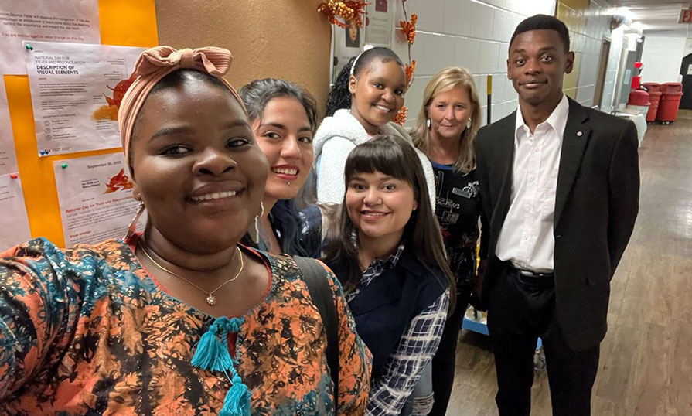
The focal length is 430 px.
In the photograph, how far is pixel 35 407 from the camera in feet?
1.57

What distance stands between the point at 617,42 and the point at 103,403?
40.1ft

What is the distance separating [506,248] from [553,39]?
780 mm

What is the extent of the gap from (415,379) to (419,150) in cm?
106

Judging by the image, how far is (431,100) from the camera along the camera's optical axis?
6.52ft

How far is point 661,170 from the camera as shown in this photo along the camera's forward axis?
24.6 feet

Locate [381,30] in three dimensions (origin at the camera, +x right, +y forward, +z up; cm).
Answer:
(20, 249, 102)

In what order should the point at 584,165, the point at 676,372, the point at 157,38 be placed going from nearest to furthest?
the point at 157,38 → the point at 584,165 → the point at 676,372

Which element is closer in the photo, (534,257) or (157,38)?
(157,38)

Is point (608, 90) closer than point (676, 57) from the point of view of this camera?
Yes

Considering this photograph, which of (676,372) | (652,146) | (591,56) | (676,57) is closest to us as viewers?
(676,372)

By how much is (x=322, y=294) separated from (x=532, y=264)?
1186mm

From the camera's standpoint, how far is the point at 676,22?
1090cm

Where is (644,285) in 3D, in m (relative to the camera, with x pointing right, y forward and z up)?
(2.42, 3.51, -0.63)

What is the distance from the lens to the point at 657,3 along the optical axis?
756cm

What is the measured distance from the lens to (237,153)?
58cm

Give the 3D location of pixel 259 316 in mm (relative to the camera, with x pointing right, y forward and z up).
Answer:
(-125, 624, -156)

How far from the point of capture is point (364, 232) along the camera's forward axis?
4.34 ft

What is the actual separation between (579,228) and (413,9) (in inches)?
72.3

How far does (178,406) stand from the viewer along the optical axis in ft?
1.67

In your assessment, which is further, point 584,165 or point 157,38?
point 584,165

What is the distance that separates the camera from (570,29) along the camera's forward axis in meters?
5.92

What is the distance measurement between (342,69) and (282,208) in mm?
1156
